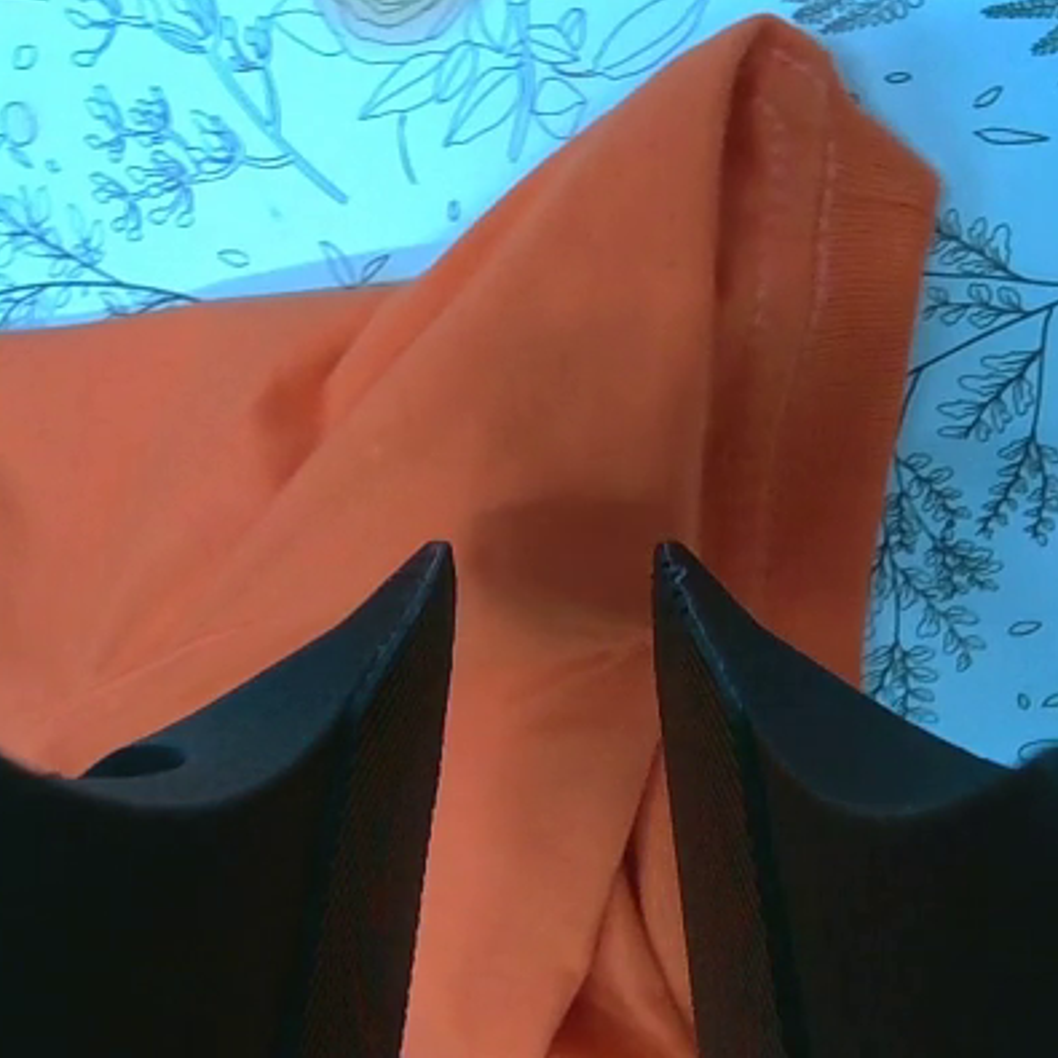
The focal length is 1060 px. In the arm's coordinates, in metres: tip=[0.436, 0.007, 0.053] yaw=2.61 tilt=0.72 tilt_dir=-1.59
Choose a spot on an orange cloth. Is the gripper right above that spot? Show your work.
Orange cloth: at (33, 542)
Spot straight below the gripper: (598, 521)
Gap right in the image ≈ -0.135 m
Gap up in the image ≈ -0.026 m
Image right, in the arm's axes = (cos(yaw), sin(yaw)) = (cos(2.61), sin(2.61)) = (-0.862, 0.507)
Image up, in the arm's axes = (-sin(yaw), cos(yaw)) = (-0.507, -0.862)
Move = gap right × image right + gap up × image up = -0.135 × (-0.862, 0.507) + (-0.026) × (-0.507, -0.862) = (0.130, -0.046) m
Goal = tip + move = (0.436, 0.007) + (0.130, -0.046) = (0.566, -0.039) m
Length of the move = √(0.130² + (-0.046)²) = 0.138 m
Lined up (within 0.02 m)? 0.138 ≥ 0.02, so no
